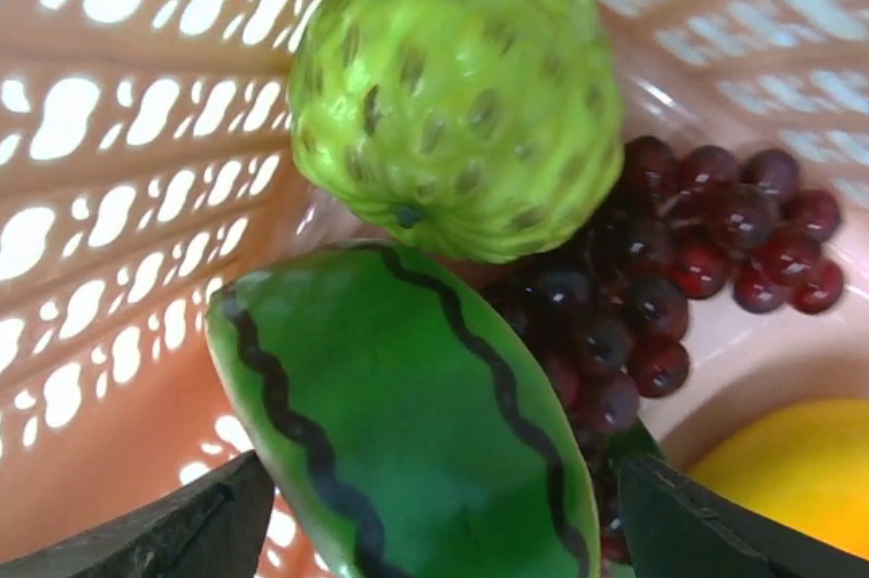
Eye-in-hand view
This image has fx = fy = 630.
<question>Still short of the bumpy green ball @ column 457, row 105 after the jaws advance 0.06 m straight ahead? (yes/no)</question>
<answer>no</answer>
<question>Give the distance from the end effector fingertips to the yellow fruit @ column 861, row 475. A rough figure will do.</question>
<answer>5 in</answer>
